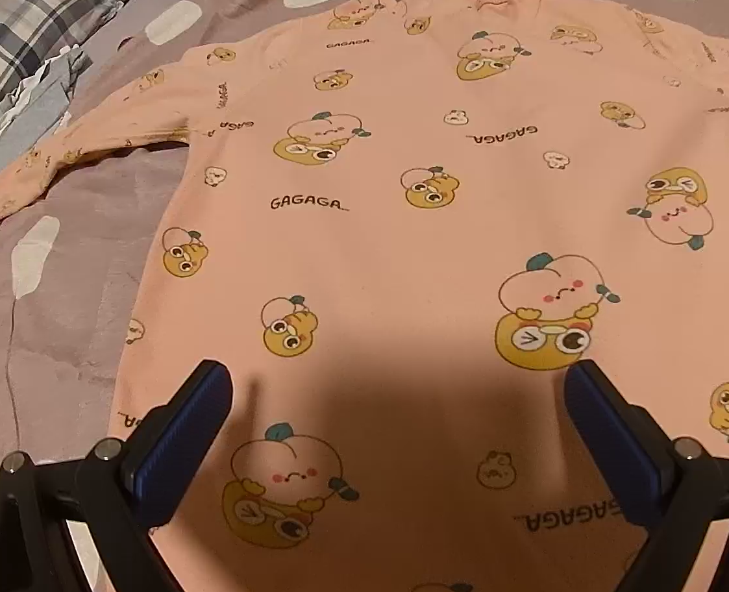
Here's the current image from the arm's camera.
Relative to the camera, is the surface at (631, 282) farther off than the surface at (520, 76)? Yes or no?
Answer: No
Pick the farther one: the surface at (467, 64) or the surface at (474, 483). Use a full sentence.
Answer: Seen from the camera, of the surface at (467, 64) and the surface at (474, 483) the further one is the surface at (467, 64).
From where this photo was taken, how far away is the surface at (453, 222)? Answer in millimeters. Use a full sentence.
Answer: The distance from the camera to the surface at (453, 222) is 147 mm.
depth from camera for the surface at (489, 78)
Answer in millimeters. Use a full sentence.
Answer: Relative to the camera, the surface at (489, 78) sits at a depth of 184 mm.
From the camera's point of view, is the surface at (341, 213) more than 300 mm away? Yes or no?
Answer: No
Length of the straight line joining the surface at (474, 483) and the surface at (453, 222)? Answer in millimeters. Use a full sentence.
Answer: From the surface at (474, 483) to the surface at (453, 222) it is 93 mm.
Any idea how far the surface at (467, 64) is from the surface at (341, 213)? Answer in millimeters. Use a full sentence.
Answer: From the surface at (467, 64) to the surface at (341, 213) it is 123 mm.
